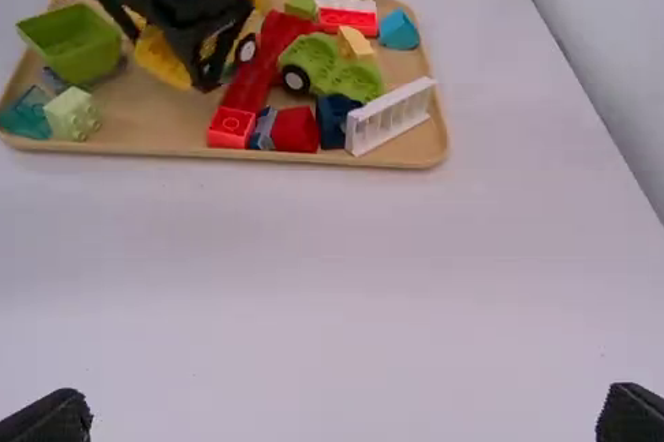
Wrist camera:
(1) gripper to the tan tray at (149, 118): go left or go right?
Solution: Going by the photo, left.
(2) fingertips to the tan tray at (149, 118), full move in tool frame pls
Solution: The gripper should go 170 mm left, 48 mm down and 381 mm forward.
